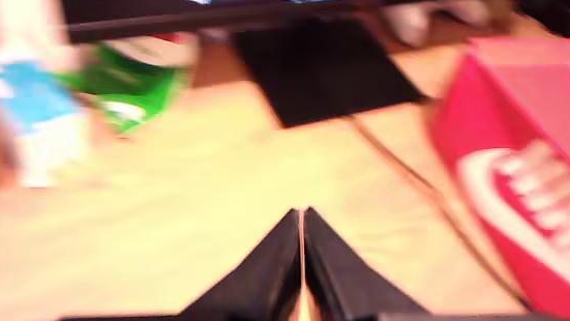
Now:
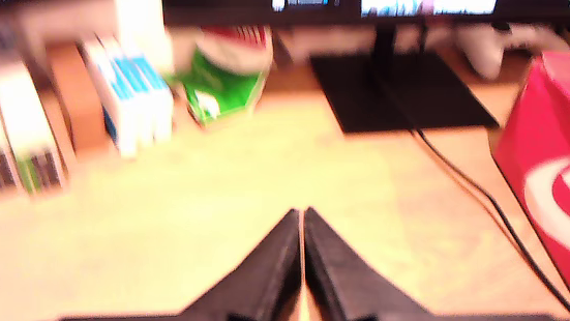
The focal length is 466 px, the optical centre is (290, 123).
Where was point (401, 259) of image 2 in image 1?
hidden
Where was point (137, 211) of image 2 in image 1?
[66, 256]
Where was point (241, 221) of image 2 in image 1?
[188, 249]
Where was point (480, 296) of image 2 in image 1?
[434, 295]
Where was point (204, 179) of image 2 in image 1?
[137, 203]
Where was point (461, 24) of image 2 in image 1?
[391, 3]
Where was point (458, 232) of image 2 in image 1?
[406, 227]
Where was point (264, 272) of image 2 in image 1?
on the gripper
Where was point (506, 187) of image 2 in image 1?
[443, 170]
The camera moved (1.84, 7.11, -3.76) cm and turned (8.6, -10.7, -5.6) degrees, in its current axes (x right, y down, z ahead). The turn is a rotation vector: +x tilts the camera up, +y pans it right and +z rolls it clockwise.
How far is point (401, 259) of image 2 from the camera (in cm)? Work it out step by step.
Match in image 1: hidden, so can't triangulate
Depth ≈ 39.0 cm
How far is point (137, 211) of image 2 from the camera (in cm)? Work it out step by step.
Match in image 1: (66, 256)
Lens distortion: small
Without the rotation = (66, 256) rotated by (-8.6, 10.7, 5.6) degrees = (142, 304)
Parallax in y = 304 − 211 = 93 px
Pixels from centre = 304 − 123 = 181 px
Depth = (focal length × move down − pixels from centre × move ahead) ÷ parallax = (466 × 7.11 − 181 × (-3.76)) ÷ 93 = (3313.26 − (-680.56)) ÷ 93 = 3993.82 ÷ 93 = 42.9 cm
